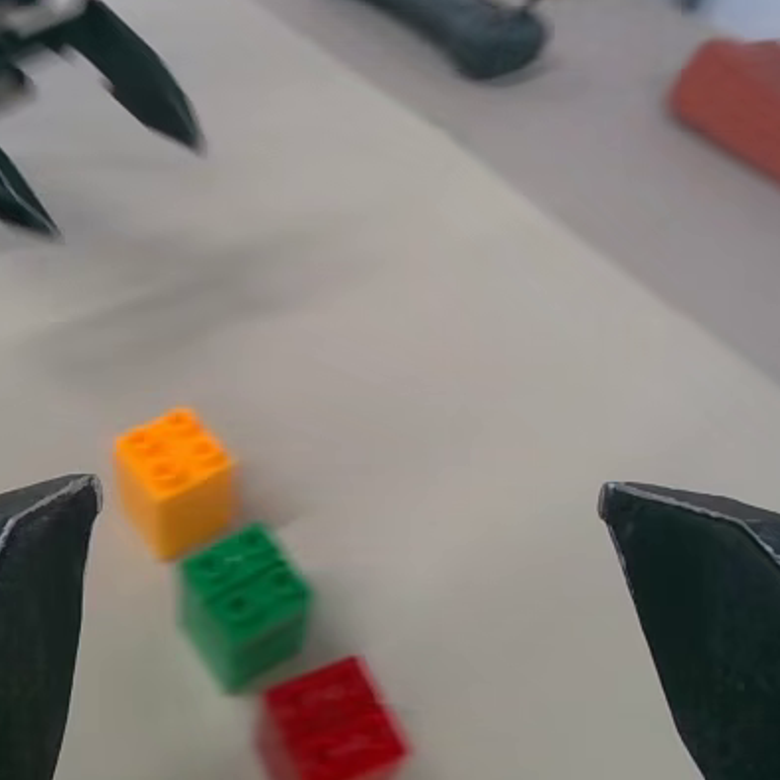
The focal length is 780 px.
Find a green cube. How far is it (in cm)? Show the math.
Position in the image: (243, 595)
Opposite edges: (191, 636), (296, 572)
Span in pixels = sqrt((296 - 191)^2 + (636 - 572)^2) = 123 px
Real span: about 4.0 cm
Distance from the camera = focal length * real span / span in pixels = 780 * 4.0 / 123 = 25.4 cm
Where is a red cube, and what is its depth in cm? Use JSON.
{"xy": [330, 743], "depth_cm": 20.8}
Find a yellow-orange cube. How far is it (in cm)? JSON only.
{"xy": [176, 474], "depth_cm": 25.4}
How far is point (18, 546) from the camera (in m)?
0.074
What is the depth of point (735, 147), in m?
0.545
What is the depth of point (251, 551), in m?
0.239
